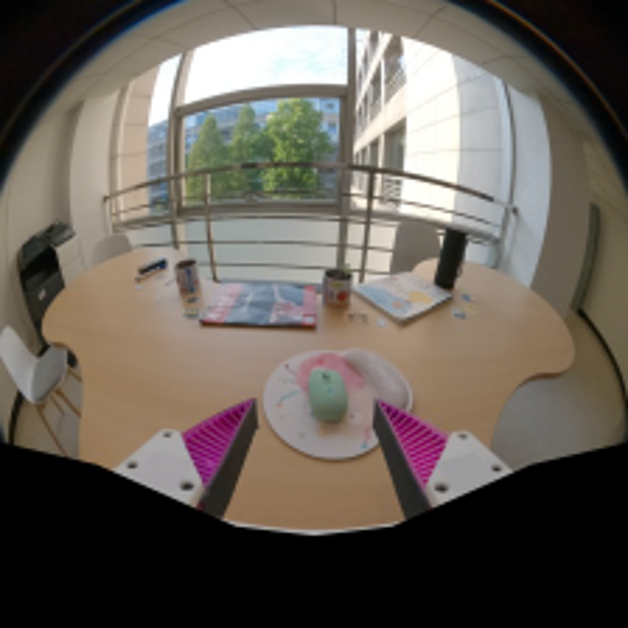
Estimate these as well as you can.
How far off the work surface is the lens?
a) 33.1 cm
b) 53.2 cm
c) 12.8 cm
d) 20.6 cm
a) 33.1 cm
